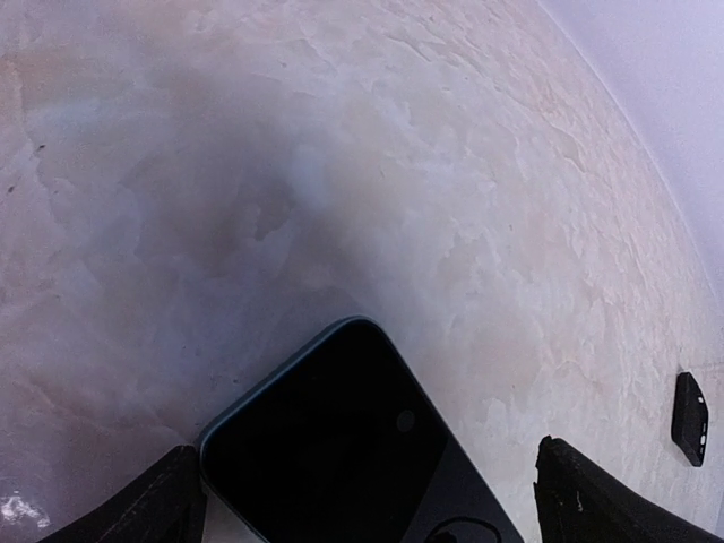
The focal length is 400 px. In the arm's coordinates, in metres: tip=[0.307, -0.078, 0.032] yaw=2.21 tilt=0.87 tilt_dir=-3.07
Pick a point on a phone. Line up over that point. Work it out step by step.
Phone: pixel (335, 453)
Spot straight below the gripper: (333, 457)
Error right in the picture ≈ 0.001 m
Error up in the picture ≈ 0.001 m
Picture right, in the arm's axes = (cos(yaw), sin(yaw)) = (cos(2.21), sin(2.21)) = (-0.597, 0.803)
Picture up, in the arm's axes = (-sin(yaw), cos(yaw)) = (-0.803, -0.597)
Move = error right · picture right + error up · picture up = 0.001 · (-0.597, 0.803) + 0.001 · (-0.803, -0.597) = (-0.001, 0.000) m
Goal = tip + move = (0.307, -0.078) + (-0.001, 0.000) = (0.306, -0.078) m
Distance to move = √((-0.001)² + 0.000²) = 0.001 m
Lined up before the move (within 0.02 m)? 0.001 < 0.02, so yes
